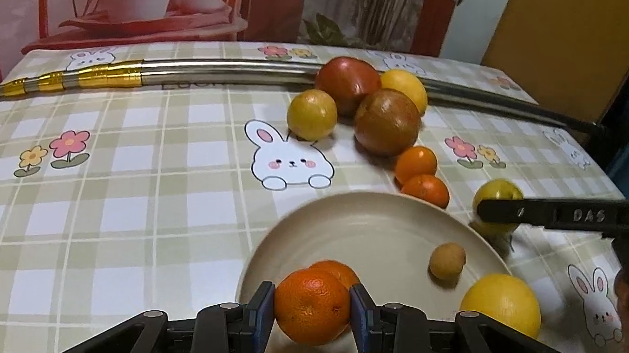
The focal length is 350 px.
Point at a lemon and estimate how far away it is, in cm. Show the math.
Location: (312, 112)
Edge pixels: (301, 138), (324, 91)
Apparent span = √((324 - 301)² + (138 - 91)²) = 52 px
Physical span ≈ 4.5 cm
Depth = focal length · physical span / apparent span = 350 · 4.5 / 52 = 30.3 cm
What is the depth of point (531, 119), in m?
0.462
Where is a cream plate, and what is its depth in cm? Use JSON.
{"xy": [384, 235], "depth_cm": 23.9}
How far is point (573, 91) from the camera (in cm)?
52.0
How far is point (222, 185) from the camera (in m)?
0.252
